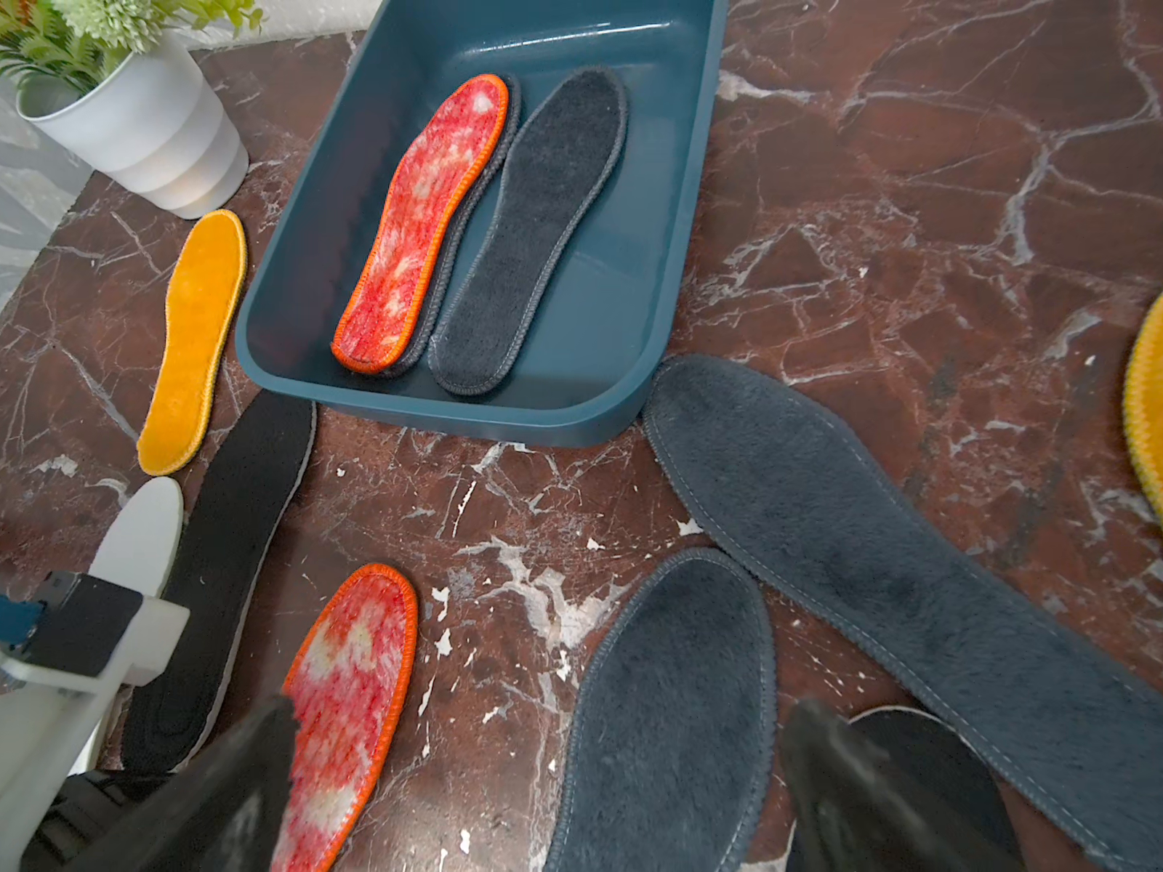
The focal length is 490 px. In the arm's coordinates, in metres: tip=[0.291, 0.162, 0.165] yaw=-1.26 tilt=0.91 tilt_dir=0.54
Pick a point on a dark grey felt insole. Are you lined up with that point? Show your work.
Dark grey felt insole: pixel (674, 716)
Where the gripper would land if it went straight down: (627, 693)
Offset right in the image ~ 0.020 m
Offset up in the image ~ -0.007 m
Image right, in the arm's axes = (cos(yaw), sin(yaw)) = (cos(-1.26), sin(-1.26)) = (0.306, -0.952)
Image up, in the arm's axes = (-sin(yaw), cos(yaw)) = (0.952, 0.306)
Move = offset right * image right + offset up * image up = 0.020 * (0.306, -0.952) + (-0.007) * (0.952, 0.306) = (-0.001, -0.021) m
New position = tip + move = (0.291, 0.162) + (-0.001, -0.021) = (0.290, 0.141) m
Length of the move = sqrt((-0.001)**2 + (-0.021)**2) = 0.021 m
Lined up (within 0.02 m)? 0.021 >= 0.02, so no
